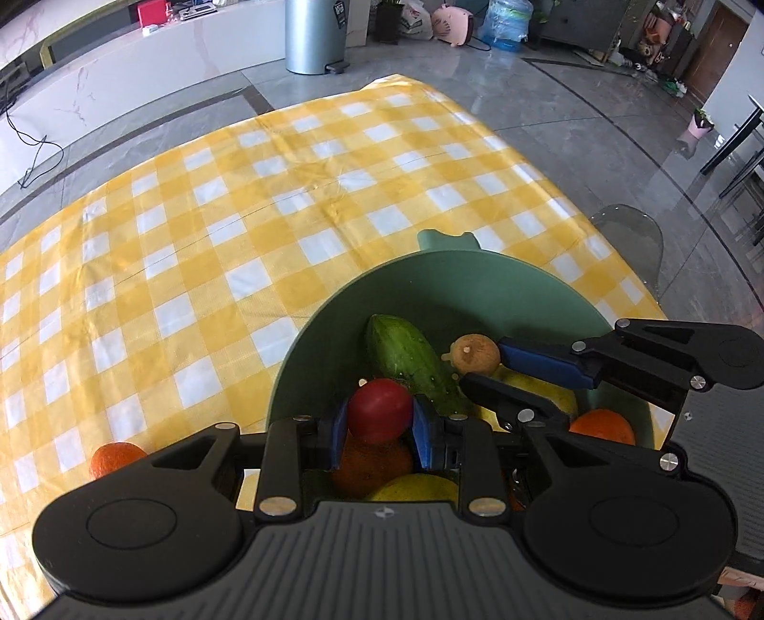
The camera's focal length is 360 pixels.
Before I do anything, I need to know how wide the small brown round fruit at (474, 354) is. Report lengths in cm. roughly 2.6 centimeters
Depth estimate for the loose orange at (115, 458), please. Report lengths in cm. roughly 14.8 centimeters
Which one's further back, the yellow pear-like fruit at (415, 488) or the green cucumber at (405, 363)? the green cucumber
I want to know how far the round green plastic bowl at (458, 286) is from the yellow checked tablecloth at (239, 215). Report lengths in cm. roughly 19.5 centimeters
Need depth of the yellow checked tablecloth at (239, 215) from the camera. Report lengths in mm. roughly 278 millimeters
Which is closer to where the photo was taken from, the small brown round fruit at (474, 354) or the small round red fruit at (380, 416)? the small round red fruit
